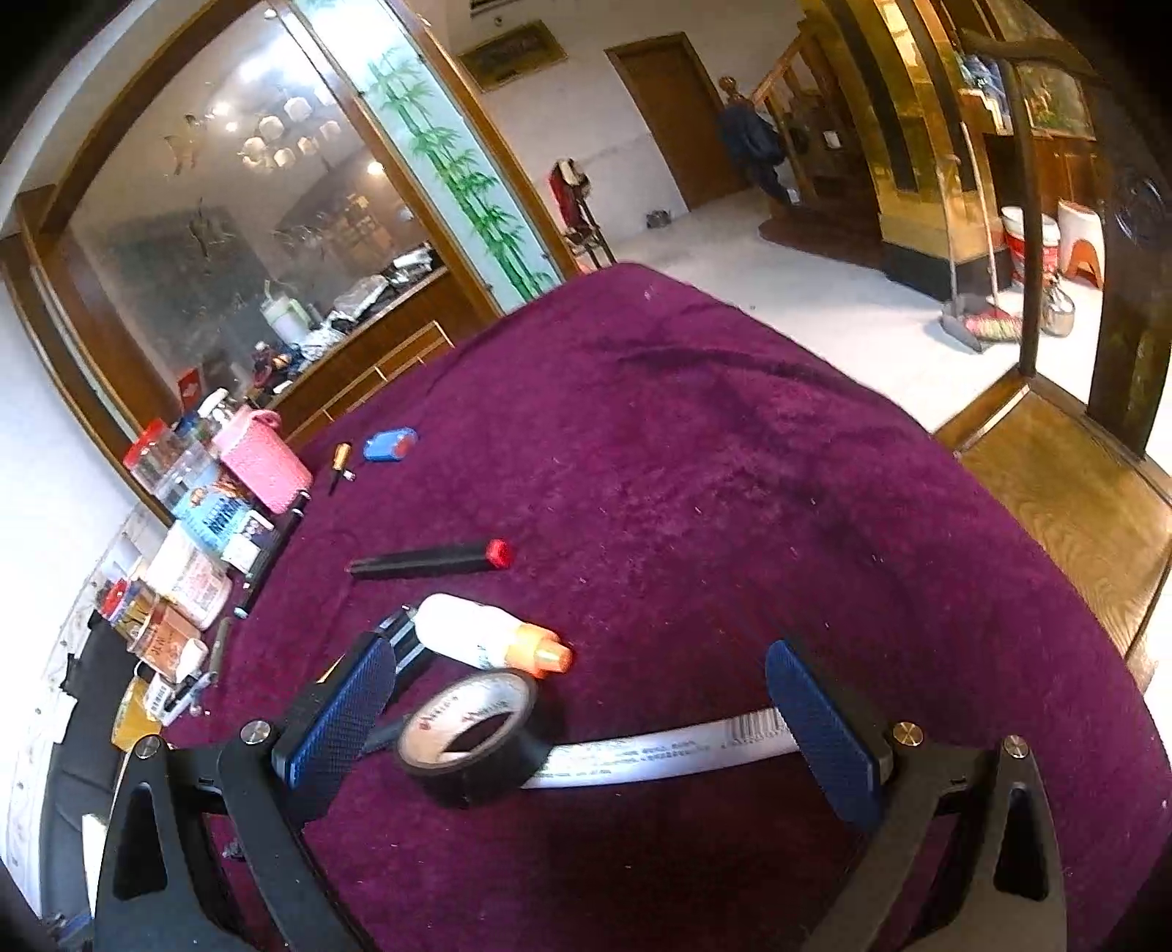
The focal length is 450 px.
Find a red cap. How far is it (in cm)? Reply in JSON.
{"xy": [498, 554], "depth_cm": 22.3}
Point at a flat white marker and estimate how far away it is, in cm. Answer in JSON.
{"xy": [660, 751], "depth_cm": 11.8}
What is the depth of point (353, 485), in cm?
43.8
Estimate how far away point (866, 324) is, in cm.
141.8
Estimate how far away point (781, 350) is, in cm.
23.4
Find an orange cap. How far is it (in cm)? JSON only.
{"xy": [534, 649], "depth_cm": 16.3}
